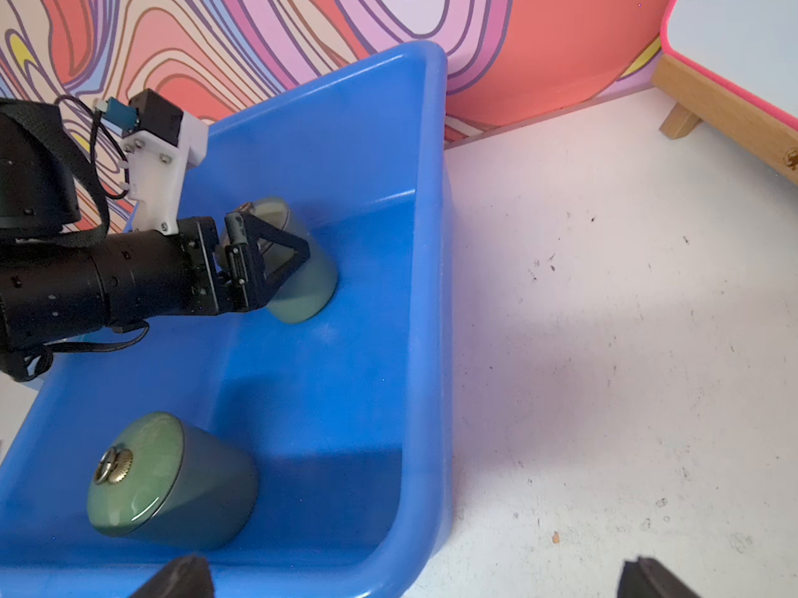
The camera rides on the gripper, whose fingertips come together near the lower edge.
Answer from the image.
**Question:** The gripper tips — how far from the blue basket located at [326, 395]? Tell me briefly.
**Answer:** roughly 11.5 in

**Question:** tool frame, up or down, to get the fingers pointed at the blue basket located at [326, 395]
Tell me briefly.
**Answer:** Go down.

